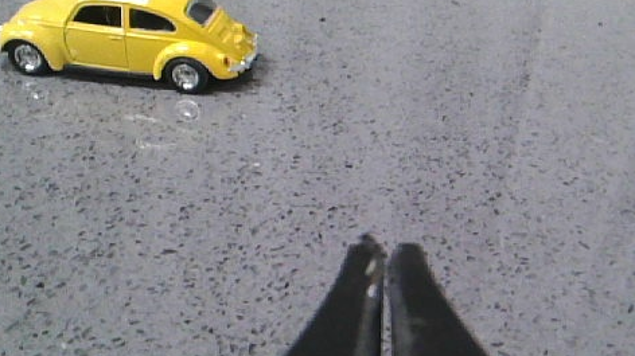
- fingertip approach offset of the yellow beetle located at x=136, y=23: 17.8 cm
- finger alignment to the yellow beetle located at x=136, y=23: 10.3 cm left; 0.7 cm up
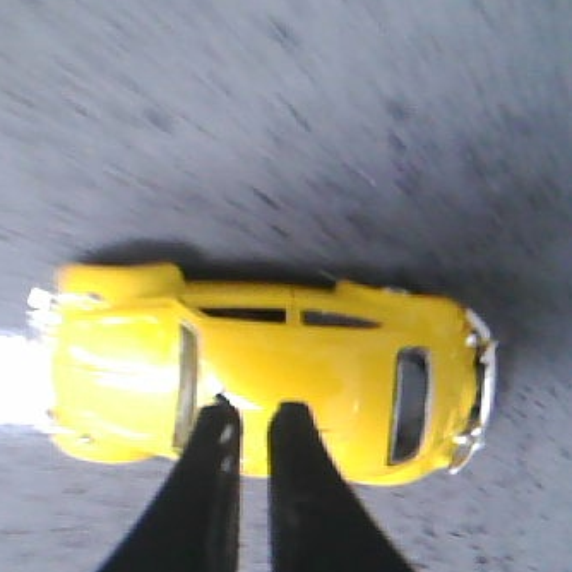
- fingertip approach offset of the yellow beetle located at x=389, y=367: 6.7 cm
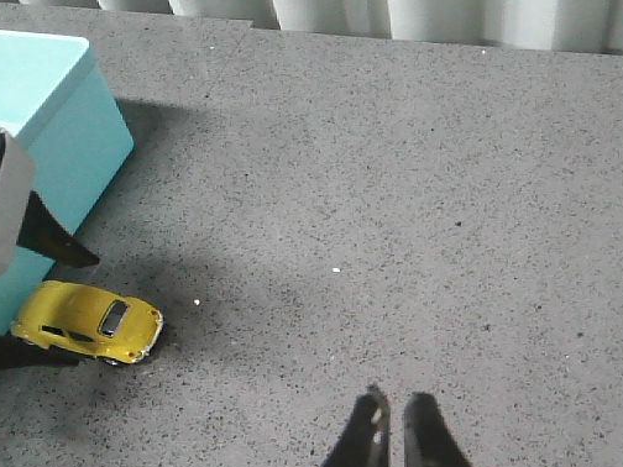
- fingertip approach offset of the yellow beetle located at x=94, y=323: 27.3 cm
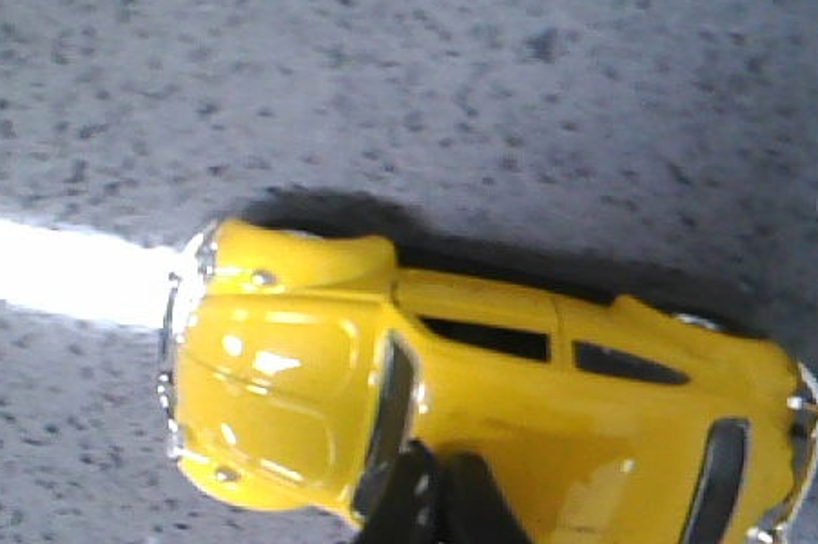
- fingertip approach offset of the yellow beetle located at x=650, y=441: 1.2 cm
